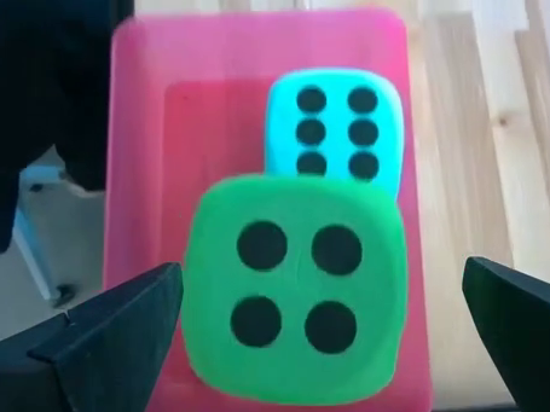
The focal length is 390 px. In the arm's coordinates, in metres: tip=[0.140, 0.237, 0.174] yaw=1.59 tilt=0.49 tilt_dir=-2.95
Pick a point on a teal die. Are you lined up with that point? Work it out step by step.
Teal die: pixel (333, 121)
Spot straight below the gripper: (333, 269)
Error right in the image ≈ 0.000 m
Error up in the image ≈ 0.083 m
Image right, in the arm's axes = (cos(yaw), sin(yaw)) = (cos(1.59), sin(1.59)) = (-0.019, 1.000)
Image up, in the arm's axes = (-sin(yaw), cos(yaw)) = (-1.000, -0.019)
Move = error right × image right + error up × image up = 0.000 × (-0.019, 1.000) + 0.083 × (-1.000, -0.019) = (-0.083, -0.002) m
New position = tip + move = (0.140, 0.237) + (-0.083, -0.002) = (0.057, 0.235) m
Distance to move = √((-0.083)² + (-0.002)²) = 0.083 m
Lined up (within 0.02 m)? 0.083 ≥ 0.02, so no
